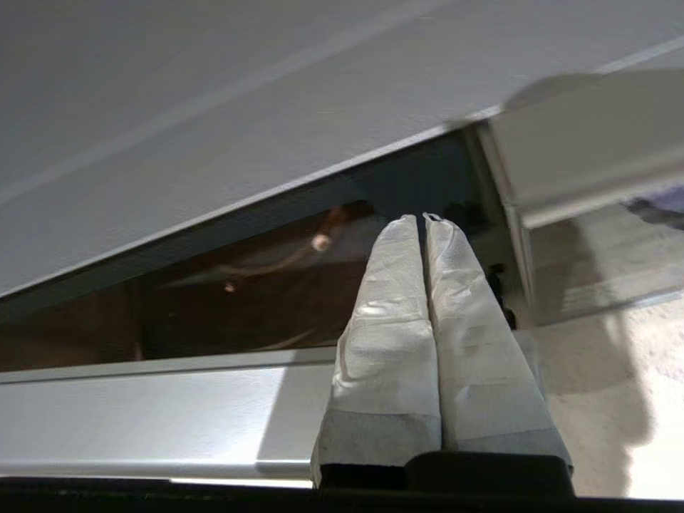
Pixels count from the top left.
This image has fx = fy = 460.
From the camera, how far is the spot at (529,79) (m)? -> About 0.106 m.
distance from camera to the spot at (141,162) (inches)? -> About 6.1 in.
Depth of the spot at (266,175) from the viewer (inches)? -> About 5.2 in.
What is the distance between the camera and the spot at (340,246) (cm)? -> About 38.4 cm.
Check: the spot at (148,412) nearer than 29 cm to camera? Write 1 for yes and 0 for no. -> 1
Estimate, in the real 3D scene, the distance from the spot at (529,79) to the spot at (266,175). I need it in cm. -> About 7.3 cm.
